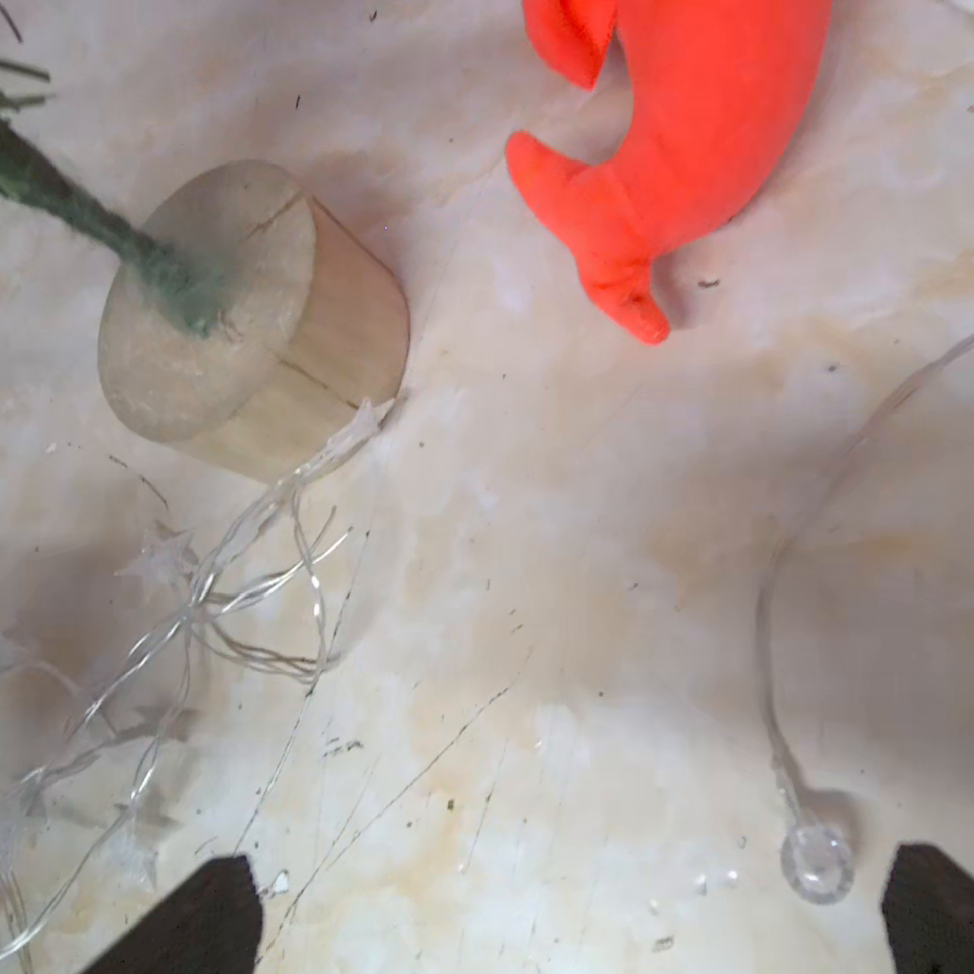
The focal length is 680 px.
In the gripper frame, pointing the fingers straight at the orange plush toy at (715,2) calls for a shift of 0.038 m to the right and 0.123 m up.
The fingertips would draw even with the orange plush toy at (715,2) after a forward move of 0.155 m.
